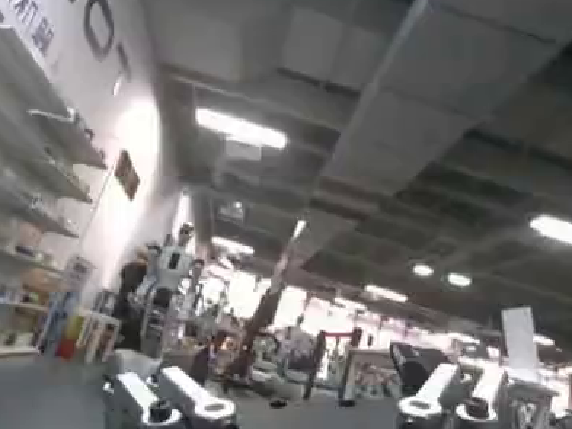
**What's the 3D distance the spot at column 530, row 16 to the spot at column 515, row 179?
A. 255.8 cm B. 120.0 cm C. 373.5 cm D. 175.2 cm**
A

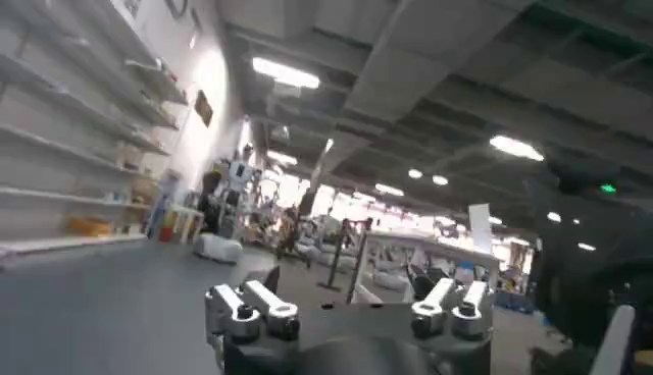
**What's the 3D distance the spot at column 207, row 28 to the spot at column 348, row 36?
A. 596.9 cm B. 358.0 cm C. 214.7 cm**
C

